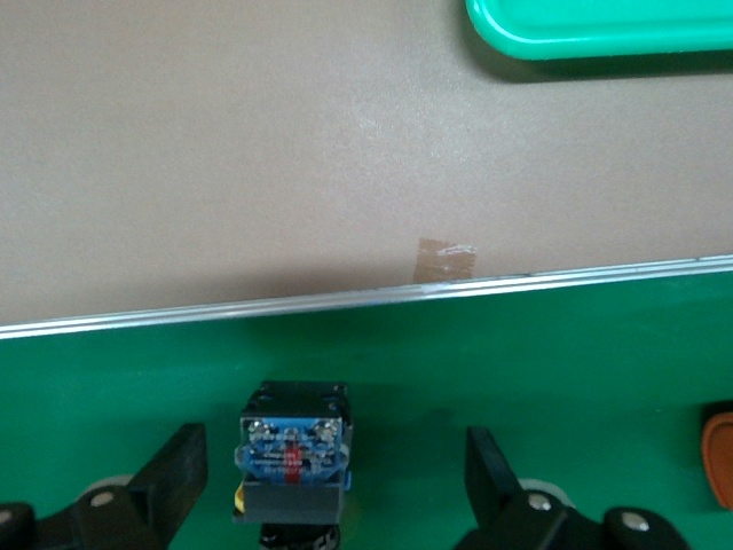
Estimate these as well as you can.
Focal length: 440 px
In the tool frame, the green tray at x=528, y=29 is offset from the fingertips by 81 mm to the right, 164 mm up and 47 mm forward.
